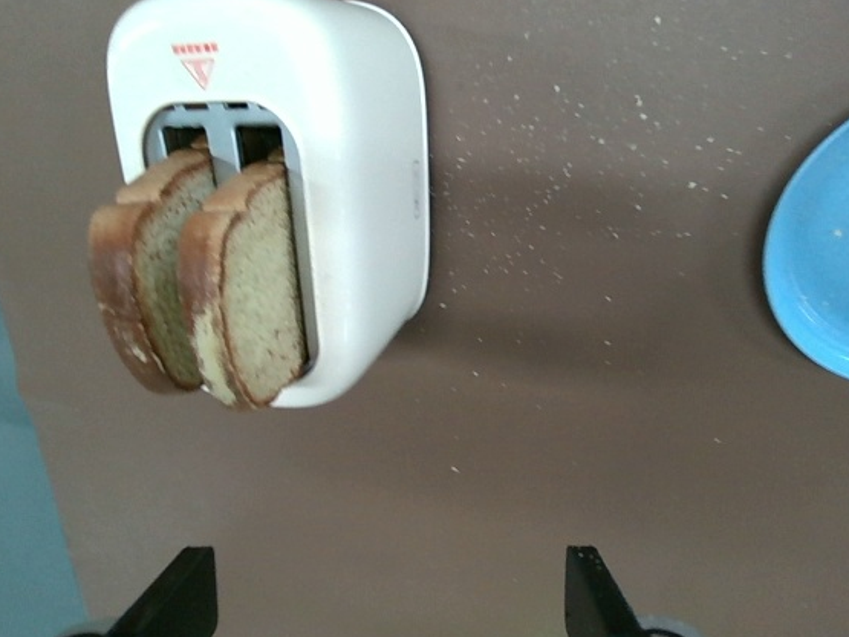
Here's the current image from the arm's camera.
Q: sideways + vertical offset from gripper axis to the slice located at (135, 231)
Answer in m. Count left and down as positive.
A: (+0.114, -0.098)
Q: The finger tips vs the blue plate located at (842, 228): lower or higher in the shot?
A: lower
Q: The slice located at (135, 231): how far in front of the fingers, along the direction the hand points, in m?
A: 0.092
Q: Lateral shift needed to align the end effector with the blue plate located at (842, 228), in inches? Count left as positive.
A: -10.8
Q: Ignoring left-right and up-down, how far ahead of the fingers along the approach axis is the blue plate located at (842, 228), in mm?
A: 226
